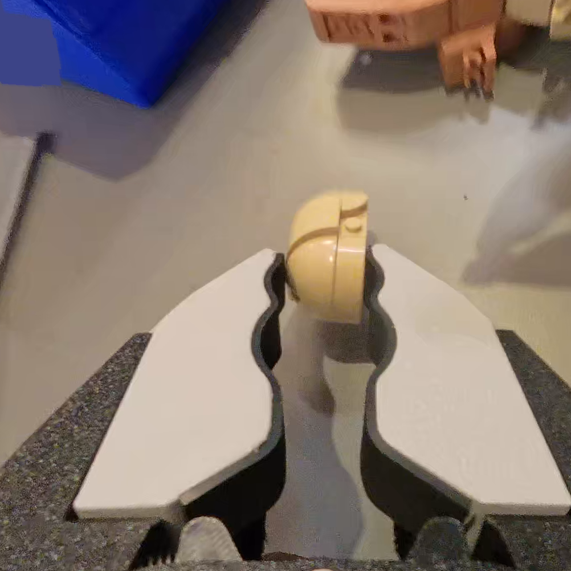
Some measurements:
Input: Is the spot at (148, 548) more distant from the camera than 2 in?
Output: yep
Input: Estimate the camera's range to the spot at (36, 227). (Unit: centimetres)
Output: around 23.4 cm
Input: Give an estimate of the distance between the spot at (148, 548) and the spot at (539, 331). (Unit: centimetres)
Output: around 12.3 cm
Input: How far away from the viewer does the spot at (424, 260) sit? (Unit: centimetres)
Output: around 15.7 cm
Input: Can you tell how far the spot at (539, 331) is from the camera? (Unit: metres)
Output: around 0.135 m
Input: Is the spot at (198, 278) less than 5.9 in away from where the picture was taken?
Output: nope
